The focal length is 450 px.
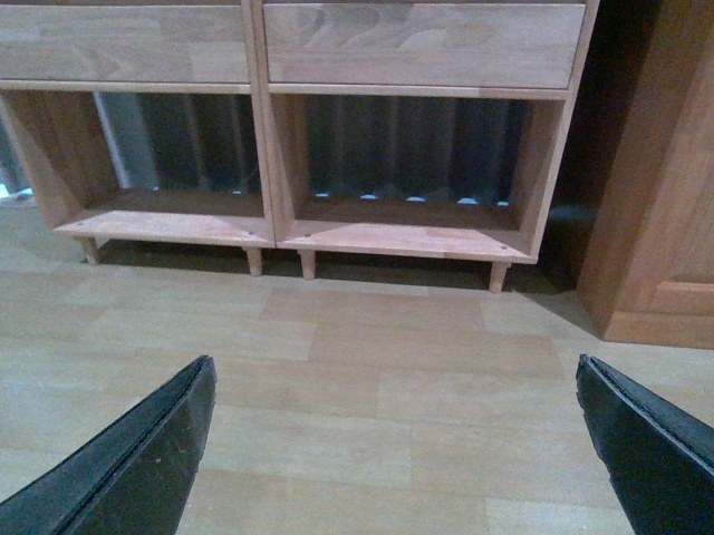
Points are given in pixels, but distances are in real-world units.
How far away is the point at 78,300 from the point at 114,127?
58.9cm

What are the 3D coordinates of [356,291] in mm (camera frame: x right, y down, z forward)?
(-2, 44, 1057)

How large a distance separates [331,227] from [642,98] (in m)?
0.72

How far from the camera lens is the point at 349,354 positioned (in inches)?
34.77

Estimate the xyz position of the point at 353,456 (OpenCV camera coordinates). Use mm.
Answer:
(-6, 286, 688)

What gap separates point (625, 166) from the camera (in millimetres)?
859

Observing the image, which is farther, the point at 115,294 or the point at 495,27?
the point at 115,294

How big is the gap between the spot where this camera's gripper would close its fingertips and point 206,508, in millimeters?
638

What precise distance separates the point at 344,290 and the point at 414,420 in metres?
0.40

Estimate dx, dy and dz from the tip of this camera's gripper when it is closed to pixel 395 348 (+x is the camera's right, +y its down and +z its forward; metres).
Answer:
(0.070, 0.130, 0.799)

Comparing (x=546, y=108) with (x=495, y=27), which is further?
(x=546, y=108)

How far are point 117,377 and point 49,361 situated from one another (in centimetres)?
15.5

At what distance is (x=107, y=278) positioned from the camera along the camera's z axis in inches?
43.19

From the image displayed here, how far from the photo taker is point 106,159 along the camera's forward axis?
4.280 ft

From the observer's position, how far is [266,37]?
0.82 metres

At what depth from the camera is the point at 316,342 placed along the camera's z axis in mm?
911

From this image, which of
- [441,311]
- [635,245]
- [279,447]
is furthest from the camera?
[441,311]

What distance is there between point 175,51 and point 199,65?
0.161 ft

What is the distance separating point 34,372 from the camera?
834 millimetres

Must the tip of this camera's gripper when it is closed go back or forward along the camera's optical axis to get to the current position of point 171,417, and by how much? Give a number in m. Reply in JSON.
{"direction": "back", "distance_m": 0.021}

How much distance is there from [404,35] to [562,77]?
0.29m

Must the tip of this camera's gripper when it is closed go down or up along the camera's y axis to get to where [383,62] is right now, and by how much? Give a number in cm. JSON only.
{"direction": "up", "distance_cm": 40.9}

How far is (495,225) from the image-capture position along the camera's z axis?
1177 mm

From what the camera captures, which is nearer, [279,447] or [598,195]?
[279,447]

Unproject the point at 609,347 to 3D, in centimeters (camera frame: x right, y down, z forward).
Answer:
(52.1, 15.3, 90.9)

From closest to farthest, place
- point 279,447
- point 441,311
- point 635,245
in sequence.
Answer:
1. point 279,447
2. point 635,245
3. point 441,311

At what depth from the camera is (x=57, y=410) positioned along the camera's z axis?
75.8 cm
